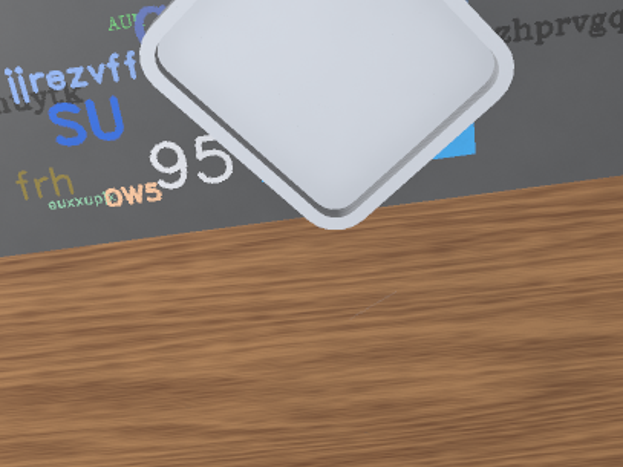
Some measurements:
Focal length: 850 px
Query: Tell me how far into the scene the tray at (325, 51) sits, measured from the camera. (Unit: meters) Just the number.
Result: 0.331
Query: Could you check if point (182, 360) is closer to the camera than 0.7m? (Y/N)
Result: Y
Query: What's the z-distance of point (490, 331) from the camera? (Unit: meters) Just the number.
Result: 0.402
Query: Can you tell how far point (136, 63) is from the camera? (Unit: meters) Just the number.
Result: 0.333
